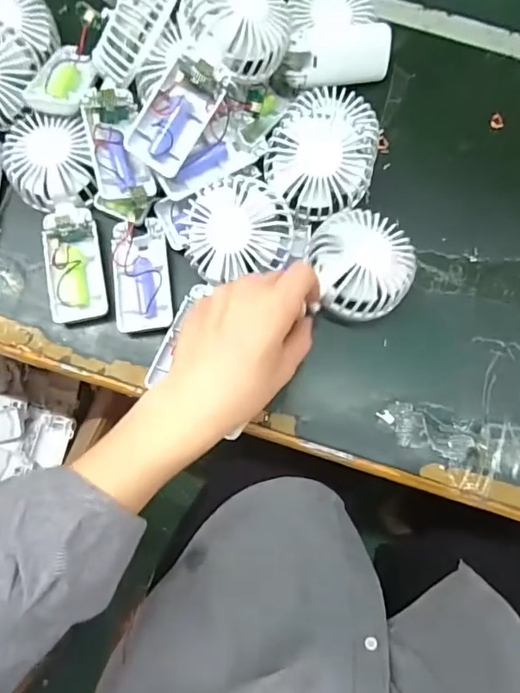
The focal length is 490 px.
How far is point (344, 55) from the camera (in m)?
0.41
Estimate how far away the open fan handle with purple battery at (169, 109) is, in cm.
37.9
